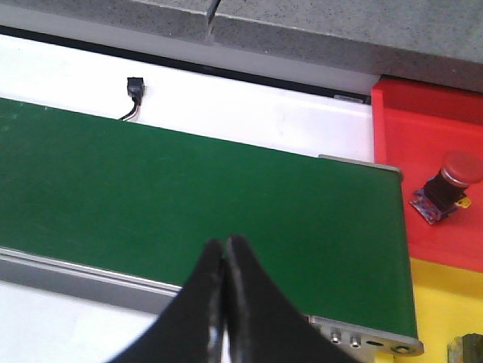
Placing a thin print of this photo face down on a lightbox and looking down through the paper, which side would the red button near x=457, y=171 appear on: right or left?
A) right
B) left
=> B
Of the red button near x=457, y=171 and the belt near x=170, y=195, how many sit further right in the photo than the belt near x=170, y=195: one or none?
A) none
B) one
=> B
